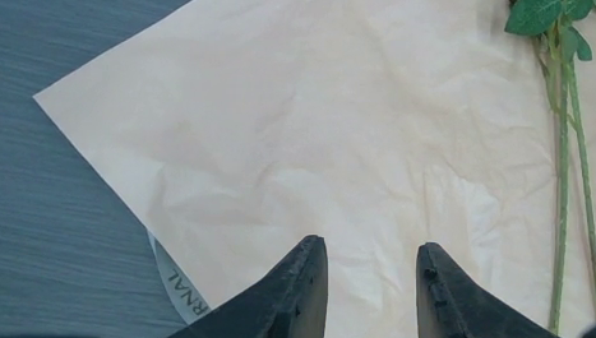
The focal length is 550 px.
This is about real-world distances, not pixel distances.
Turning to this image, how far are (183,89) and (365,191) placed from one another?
5.67 inches

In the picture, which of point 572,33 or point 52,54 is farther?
point 52,54

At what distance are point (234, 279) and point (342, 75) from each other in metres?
0.167

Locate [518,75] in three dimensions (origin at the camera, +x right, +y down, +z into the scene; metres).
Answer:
(0.175, -0.074, 0.419)

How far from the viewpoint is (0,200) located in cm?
38.6

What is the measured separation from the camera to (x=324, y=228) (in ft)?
1.189

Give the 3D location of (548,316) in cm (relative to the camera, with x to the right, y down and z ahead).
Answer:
(18.0, 10.7, 37.2)

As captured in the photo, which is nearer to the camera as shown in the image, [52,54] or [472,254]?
[472,254]

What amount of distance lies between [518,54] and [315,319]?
36.8 centimetres

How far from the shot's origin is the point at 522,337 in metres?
0.077

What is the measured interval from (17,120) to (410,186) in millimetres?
270

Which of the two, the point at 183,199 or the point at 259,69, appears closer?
the point at 183,199

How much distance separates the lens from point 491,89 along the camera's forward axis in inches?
16.33

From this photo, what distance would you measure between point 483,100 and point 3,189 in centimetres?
34.0

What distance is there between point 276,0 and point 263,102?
0.085 metres

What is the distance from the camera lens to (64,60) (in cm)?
41.2

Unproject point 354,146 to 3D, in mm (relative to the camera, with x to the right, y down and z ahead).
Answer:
(41, -16, 389)

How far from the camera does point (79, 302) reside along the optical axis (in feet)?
1.216

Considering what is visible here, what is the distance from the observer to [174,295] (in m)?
0.368

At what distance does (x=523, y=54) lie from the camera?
423 mm

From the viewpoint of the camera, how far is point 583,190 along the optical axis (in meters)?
0.396
